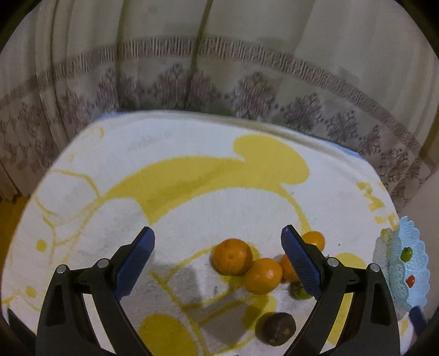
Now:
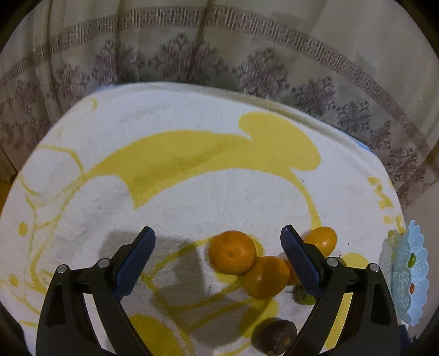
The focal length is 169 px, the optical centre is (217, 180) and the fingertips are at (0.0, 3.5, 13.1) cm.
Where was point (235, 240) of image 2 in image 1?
[234, 245]
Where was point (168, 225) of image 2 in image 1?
[178, 238]
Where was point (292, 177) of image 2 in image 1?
[283, 191]
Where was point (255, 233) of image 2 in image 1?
[251, 241]
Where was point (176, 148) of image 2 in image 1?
[180, 173]
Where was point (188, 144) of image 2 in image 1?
[190, 169]
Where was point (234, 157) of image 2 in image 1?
[230, 177]
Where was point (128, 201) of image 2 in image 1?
[143, 219]
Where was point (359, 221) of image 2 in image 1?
[350, 224]
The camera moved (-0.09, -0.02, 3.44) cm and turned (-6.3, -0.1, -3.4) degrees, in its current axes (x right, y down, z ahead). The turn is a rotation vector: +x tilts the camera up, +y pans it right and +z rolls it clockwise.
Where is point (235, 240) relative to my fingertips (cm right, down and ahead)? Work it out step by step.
Same point in image 1: (234, 245)
Lens distortion: too large to triangulate
Depth by eye ≈ 12.4 cm
Right of the camera ≈ 1.4 cm
Down from the camera ≈ 4.7 cm
Offset = (right, down, depth) - fingertips = (1.4, 4.7, 12.4) - (0.0, 3.5, 13.1) = (1.4, 1.2, -0.7) cm
Would closing now pinch that exact spot? yes
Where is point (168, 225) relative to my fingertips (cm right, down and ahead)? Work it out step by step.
Same point in image 1: (178, 238)
Lens distortion: too large to triangulate
Depth by eye ≈ 14.7 cm
Right of the camera ≈ -4.6 cm
Down from the camera ≈ 4.2 cm
Offset = (right, down, depth) - fingertips = (-4.6, 4.2, 14.7) - (0.0, 3.5, 13.1) = (-4.6, 0.7, 1.6) cm
Would closing now pinch that exact spot? maybe
